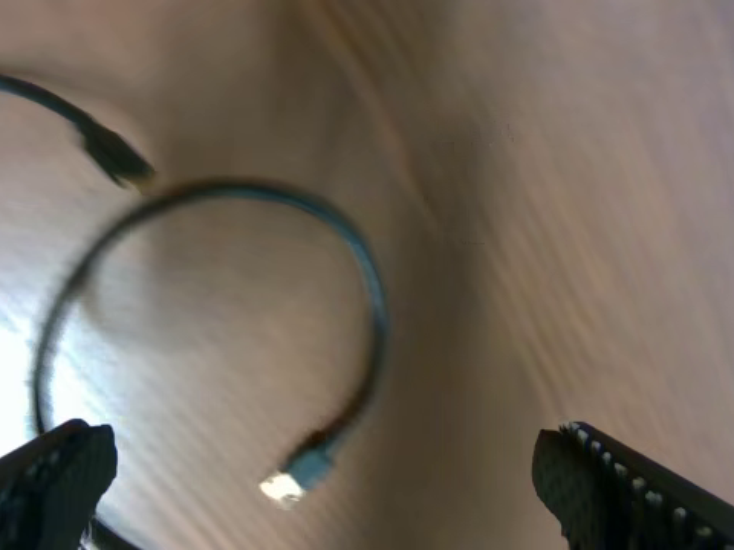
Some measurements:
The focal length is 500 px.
### how far ahead along the gripper direction is the small plug at pixel (286,486)
(in inches) Roughly is fine. Digits only.
4

### Compute the x-y correction (tool frame, no approach) needed to point the gripper at the small plug at pixel (286,486). (in inches) Roughly is fine.
left: 1, then down: 5

